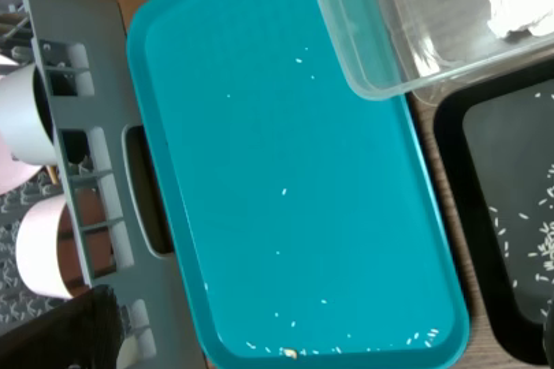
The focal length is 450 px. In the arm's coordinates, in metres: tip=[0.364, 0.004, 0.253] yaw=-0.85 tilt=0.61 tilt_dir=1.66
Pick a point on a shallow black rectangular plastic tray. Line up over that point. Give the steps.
Shallow black rectangular plastic tray: at (501, 141)
Going straight down, the gripper lands at: (508, 171)
Gap right in the image ≈ -0.006 m
Gap up in the image ≈ 0.022 m
Image right, in the arm's axes = (cos(yaw), sin(yaw)) = (cos(-0.85), sin(-0.85)) = (0.660, -0.751)
Image up, in the arm's axes = (-sin(yaw), cos(yaw)) = (0.751, 0.660)
Move = gap right × image right + gap up × image up = -0.006 × (0.660, -0.751) + 0.022 × (0.751, 0.660) = (0.013, 0.019) m
New position = tip + move = (0.364, 0.004) + (0.013, 0.019) = (0.377, 0.023) m
Distance to move = √(0.013² + 0.019²) = 0.023 m
Lined up already (within 0.02 m)? 0.023 ≥ 0.02, so no
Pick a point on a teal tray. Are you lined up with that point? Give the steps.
Teal tray: at (312, 250)
Going straight down, the gripper lands at: (508, 171)
Gap right in the image ≈ -0.169 m
Gap up in the image ≈ -0.086 m
Image right, in the arm's axes = (cos(yaw), sin(yaw)) = (cos(-0.85), sin(-0.85)) = (0.660, -0.751)
Image up, in the arm's axes = (-sin(yaw), cos(yaw)) = (0.751, 0.660)
Move = gap right × image right + gap up × image up = -0.169 × (0.660, -0.751) + (-0.086) × (0.751, 0.660) = (-0.176, 0.070) m
New position = tip + move = (0.364, 0.004) + (-0.176, 0.070) = (0.188, 0.074) m
Distance to move = √((-0.176)² + 0.070²) = 0.189 m
Lined up (within 0.02 m)? 0.189 ≥ 0.02, so no
